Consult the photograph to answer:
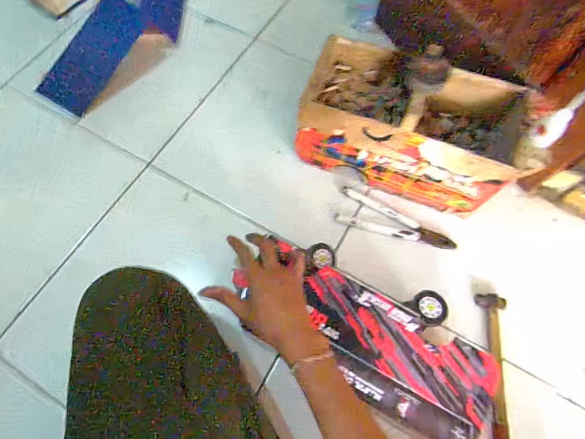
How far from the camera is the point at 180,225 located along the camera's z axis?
68.1cm

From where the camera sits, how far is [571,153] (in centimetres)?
62.2

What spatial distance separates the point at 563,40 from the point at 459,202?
0.881 ft

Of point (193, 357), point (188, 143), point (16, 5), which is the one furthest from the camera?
point (16, 5)

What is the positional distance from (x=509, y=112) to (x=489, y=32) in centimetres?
13.5

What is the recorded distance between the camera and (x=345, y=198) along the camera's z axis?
687 millimetres

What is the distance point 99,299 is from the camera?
440 millimetres

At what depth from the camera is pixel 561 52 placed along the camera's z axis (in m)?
0.536

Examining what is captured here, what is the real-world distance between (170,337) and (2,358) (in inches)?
11.86

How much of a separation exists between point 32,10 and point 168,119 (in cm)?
61.4

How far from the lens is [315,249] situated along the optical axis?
22.13 inches

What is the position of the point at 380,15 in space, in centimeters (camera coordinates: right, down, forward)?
(18.3, -42.5, 77.2)

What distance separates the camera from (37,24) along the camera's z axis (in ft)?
3.312

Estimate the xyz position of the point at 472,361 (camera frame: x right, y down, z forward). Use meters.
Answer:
(0.237, 0.187, 0.505)

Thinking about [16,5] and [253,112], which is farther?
[16,5]

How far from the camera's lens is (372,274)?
2.336 feet

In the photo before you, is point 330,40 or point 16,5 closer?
point 330,40

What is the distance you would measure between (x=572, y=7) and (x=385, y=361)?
0.541m

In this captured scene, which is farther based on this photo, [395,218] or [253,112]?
[253,112]

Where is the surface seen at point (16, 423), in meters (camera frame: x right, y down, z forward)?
(-0.402, 0.297, 0.535)

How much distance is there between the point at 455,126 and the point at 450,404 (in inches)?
17.08

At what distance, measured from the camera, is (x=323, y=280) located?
53.3 centimetres

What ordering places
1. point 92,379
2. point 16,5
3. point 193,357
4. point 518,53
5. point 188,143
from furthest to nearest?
1. point 16,5
2. point 188,143
3. point 518,53
4. point 193,357
5. point 92,379
